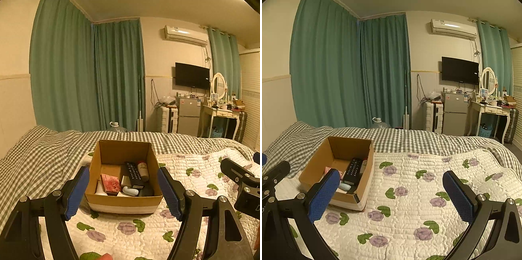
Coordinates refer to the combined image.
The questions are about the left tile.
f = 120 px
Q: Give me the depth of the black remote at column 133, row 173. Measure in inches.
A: ~14.5in.
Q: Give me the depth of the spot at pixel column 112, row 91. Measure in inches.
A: ~83.9in.
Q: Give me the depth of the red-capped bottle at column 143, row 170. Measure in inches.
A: ~14.9in.
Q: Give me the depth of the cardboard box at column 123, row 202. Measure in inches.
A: ~9.1in.
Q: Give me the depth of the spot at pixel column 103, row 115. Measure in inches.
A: ~88.3in.
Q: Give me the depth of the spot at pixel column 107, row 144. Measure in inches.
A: ~16.2in.
